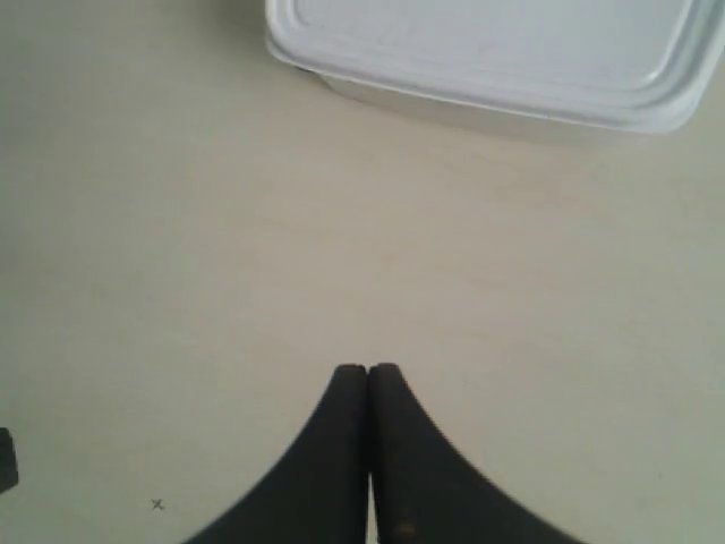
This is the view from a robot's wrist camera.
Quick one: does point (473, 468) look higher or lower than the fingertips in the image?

Point (473, 468) is lower in the image.

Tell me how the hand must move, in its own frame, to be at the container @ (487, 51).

Move the gripper 5.3 centimetres to the right, 6.9 centimetres up and 14.7 centimetres forward.

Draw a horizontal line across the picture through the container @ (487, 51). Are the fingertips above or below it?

The fingertips appear below the container @ (487, 51) in the picture.

